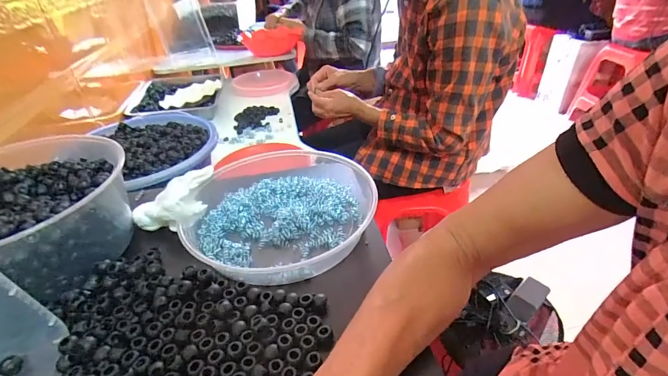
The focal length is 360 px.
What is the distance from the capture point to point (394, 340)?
251mm

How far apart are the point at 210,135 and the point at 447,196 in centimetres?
64.2

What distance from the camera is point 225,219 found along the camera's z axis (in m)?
0.44

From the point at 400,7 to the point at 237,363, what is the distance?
0.80 m

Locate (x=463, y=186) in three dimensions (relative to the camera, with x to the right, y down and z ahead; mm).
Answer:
(358, -4, 981)

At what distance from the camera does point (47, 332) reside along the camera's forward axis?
1.025ft

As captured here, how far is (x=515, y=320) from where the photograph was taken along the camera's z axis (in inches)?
27.18

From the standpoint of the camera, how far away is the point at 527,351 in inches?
16.13

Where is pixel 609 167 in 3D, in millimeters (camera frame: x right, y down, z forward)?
(175, -13, 226)

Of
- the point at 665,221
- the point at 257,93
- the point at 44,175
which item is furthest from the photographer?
the point at 257,93

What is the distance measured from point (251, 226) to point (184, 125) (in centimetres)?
41.4

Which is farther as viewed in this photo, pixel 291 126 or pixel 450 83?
pixel 291 126

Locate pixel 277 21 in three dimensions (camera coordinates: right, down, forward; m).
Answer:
(-0.239, -0.706, 1.528)

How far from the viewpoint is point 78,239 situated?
35.4 cm

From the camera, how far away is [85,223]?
356 mm

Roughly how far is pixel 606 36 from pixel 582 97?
0.36 m

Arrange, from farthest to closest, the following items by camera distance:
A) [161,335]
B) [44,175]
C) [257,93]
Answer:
[257,93] → [44,175] → [161,335]

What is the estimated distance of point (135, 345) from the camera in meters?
0.30

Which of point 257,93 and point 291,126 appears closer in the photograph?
point 291,126

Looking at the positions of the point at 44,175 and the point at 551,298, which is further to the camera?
the point at 551,298

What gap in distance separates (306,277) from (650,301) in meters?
0.27

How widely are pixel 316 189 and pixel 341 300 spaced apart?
0.546 ft

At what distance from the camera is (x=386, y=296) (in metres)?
0.28
